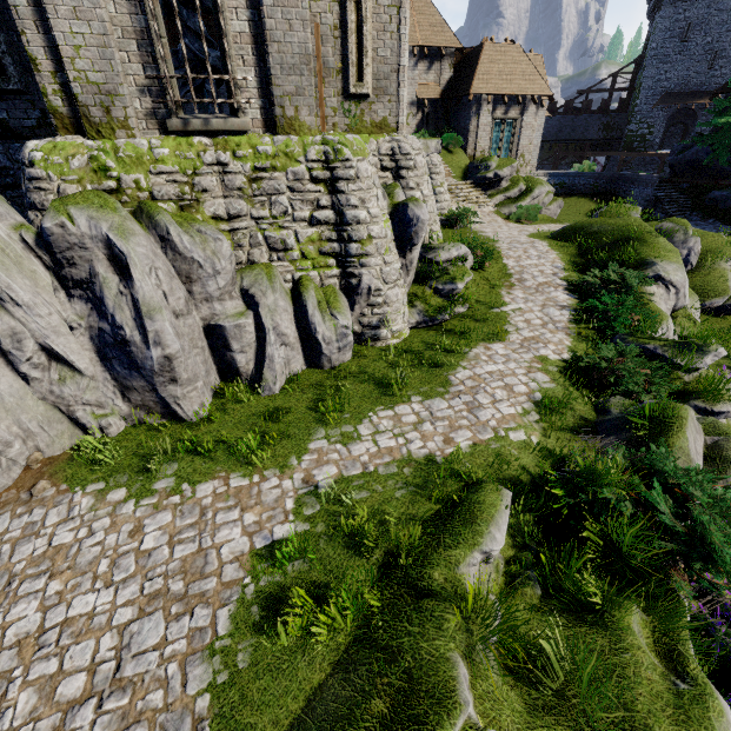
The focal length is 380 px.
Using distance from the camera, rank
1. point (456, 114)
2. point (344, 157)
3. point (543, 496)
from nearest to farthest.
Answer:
point (543, 496) → point (344, 157) → point (456, 114)

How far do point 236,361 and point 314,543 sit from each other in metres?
4.72

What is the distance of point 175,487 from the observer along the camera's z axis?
6.53 m

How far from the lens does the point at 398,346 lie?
32.5 ft

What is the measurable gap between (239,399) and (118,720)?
5444 millimetres

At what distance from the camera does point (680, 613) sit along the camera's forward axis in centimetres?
460

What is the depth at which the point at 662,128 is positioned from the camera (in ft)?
141

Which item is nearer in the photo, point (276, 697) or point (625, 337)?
point (276, 697)

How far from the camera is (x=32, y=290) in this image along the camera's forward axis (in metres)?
6.98

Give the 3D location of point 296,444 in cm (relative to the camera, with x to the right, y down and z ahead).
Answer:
(-136, 154, 735)

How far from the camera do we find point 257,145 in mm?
8604

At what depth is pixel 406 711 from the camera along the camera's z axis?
360 centimetres

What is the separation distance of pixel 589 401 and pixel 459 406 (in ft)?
10.6

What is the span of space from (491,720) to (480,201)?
25872 millimetres

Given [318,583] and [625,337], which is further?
[625,337]

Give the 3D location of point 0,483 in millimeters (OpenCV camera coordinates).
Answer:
(-6599, 2127, 6765)

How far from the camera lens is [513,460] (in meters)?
6.92

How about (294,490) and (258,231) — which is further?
(258,231)

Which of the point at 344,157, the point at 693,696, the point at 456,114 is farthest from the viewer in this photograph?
the point at 456,114

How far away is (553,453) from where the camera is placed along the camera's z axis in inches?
293

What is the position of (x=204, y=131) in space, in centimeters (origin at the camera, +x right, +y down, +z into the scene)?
(-362, -525, 841)

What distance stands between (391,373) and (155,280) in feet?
18.0

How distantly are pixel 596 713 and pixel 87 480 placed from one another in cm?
803
